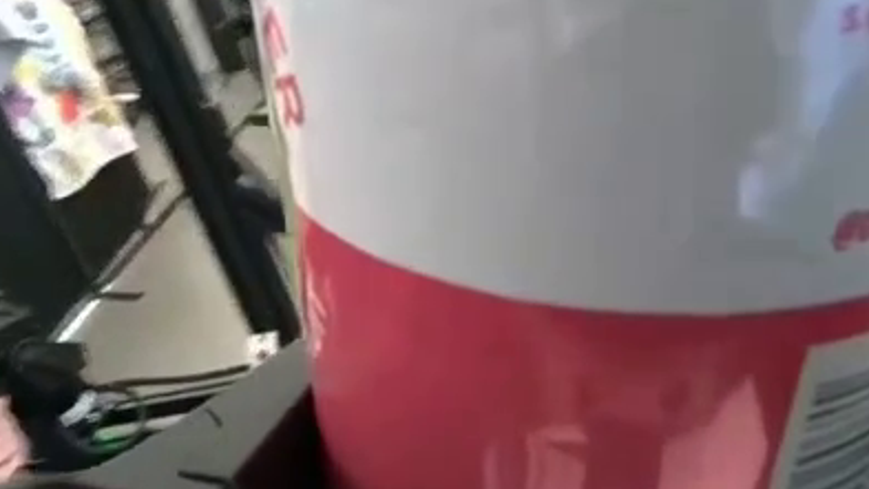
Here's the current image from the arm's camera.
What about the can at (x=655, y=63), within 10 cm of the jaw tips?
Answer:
yes
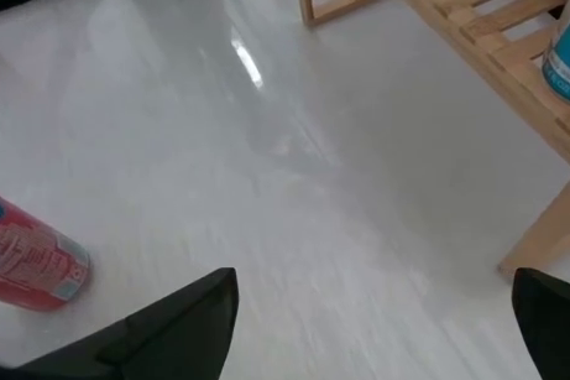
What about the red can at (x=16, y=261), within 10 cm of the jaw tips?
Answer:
no
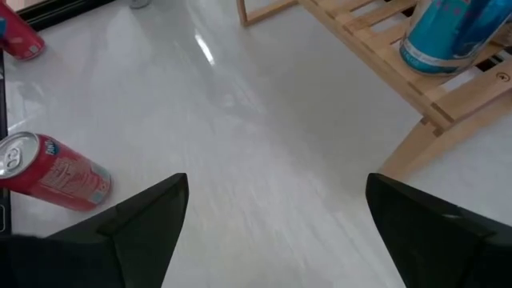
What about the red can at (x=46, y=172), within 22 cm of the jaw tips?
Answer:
no
